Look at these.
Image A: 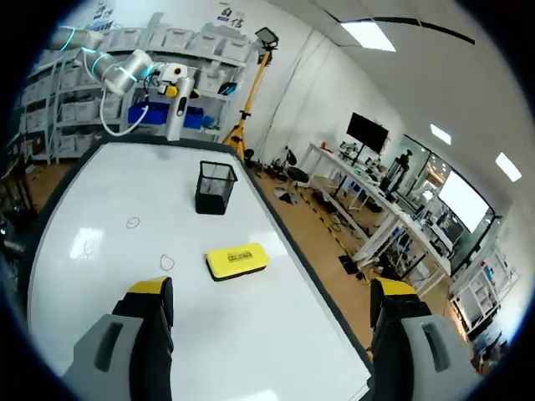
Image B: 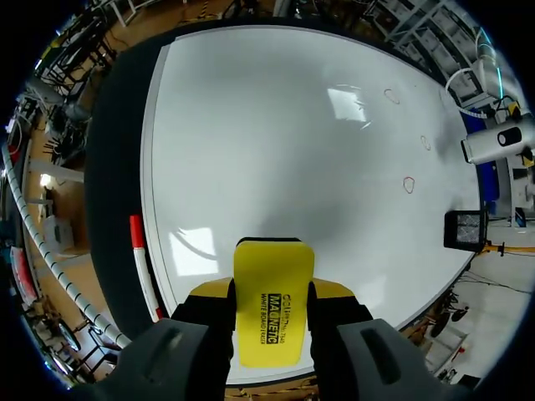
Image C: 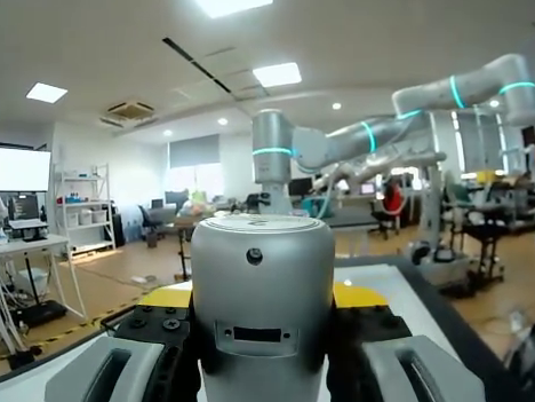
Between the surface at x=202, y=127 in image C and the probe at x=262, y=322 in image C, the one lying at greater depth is the surface at x=202, y=127 in image C.
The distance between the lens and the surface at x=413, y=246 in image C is 213.9 centimeters.
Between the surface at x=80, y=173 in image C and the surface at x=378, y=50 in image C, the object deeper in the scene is the surface at x=80, y=173 in image C.
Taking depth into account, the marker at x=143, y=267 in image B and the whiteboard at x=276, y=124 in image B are 22.7 centimeters apart.
